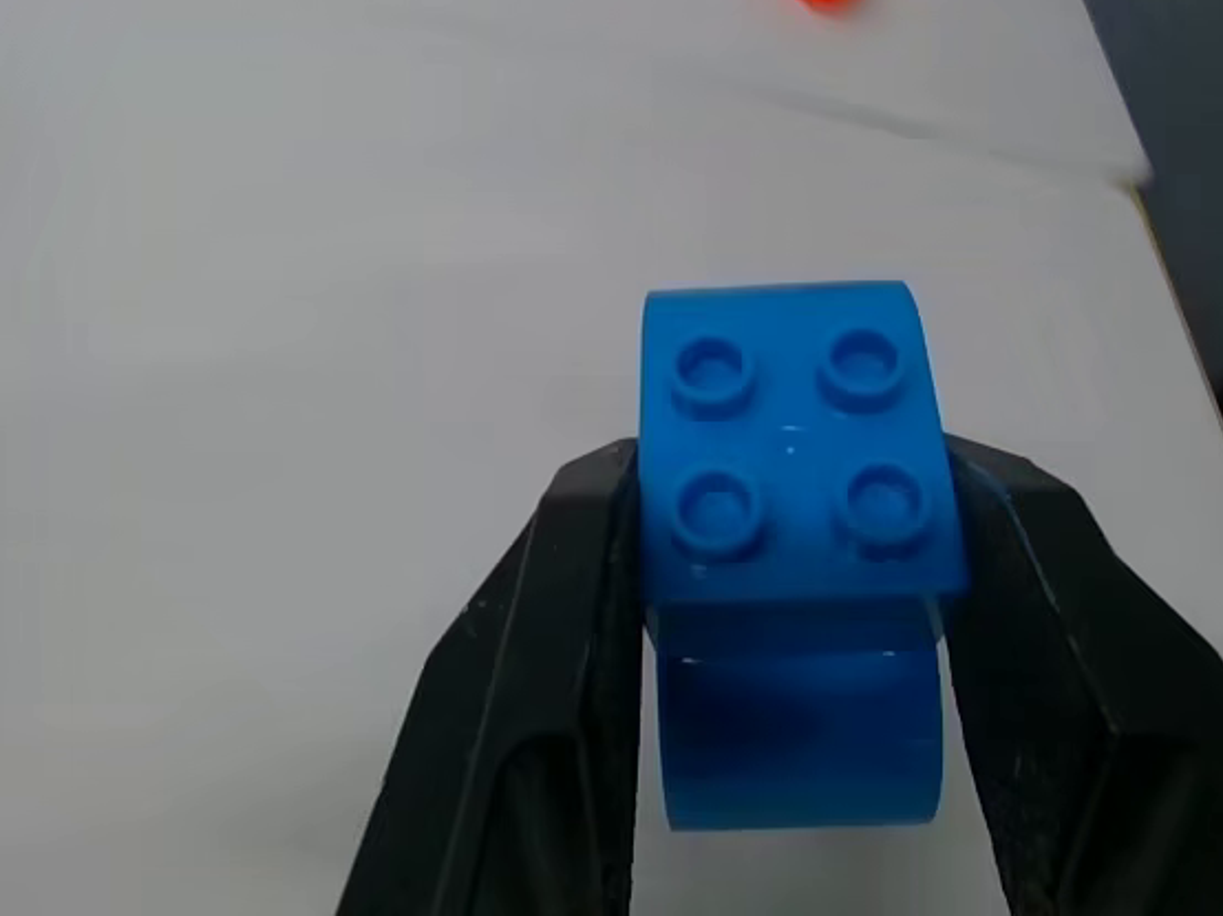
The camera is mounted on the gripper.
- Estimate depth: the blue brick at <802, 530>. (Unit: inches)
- 3.2 inches.
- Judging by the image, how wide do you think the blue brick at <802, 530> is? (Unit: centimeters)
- About 3.0 centimeters, judging by the image.
